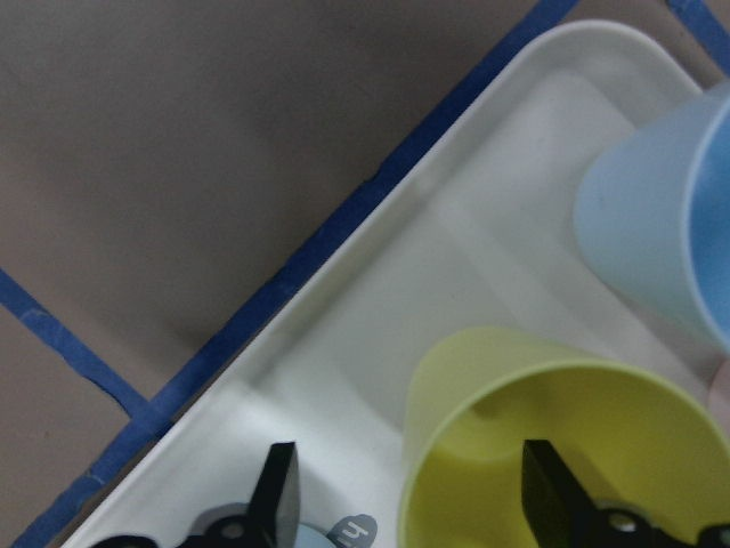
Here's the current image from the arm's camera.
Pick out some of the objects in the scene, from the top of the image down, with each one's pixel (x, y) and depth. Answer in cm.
- light blue cup: [651, 215], 13.6 cm
- white plastic tray: [479, 231], 18.8 cm
- yellow plastic cup: [632, 437], 15.6 cm

